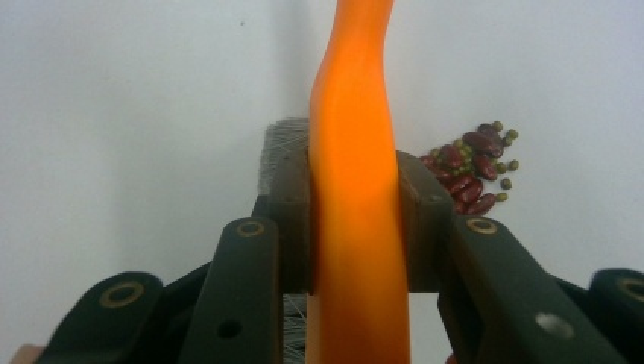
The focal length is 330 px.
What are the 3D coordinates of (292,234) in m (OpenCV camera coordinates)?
(-0.007, 0.012, 0.078)

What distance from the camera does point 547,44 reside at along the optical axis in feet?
0.576

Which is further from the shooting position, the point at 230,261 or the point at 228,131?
the point at 228,131

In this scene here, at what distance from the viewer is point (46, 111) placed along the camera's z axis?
150 mm

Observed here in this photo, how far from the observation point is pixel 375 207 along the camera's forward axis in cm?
8.5

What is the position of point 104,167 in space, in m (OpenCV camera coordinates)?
(-0.096, -0.006, 0.144)

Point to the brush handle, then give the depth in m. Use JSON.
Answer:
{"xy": [353, 152], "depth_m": 0.089}

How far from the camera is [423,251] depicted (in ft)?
0.262

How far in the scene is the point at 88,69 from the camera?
157 millimetres

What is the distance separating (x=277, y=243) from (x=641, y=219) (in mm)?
178

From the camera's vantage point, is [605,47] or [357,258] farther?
[605,47]

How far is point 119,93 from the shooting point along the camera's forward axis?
6.07 inches

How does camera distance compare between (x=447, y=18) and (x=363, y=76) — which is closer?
(x=363, y=76)

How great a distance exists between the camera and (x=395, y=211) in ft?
0.280

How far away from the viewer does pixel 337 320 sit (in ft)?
0.252

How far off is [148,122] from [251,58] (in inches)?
2.26

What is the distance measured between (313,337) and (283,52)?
5.28 inches

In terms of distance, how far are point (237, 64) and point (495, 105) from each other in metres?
0.129
